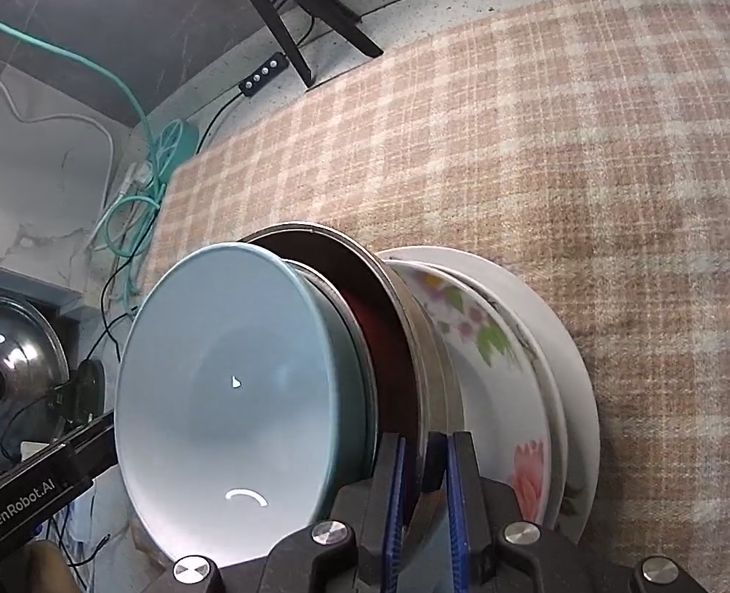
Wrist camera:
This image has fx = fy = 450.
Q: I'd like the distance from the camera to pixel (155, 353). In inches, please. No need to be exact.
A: 6in
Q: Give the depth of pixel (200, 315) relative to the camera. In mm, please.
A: 156mm
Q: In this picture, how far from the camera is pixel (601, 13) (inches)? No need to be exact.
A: 9in
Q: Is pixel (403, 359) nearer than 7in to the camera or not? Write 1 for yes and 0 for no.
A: 1
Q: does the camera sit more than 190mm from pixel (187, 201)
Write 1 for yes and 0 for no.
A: 1
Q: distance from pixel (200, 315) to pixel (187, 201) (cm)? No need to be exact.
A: 35cm
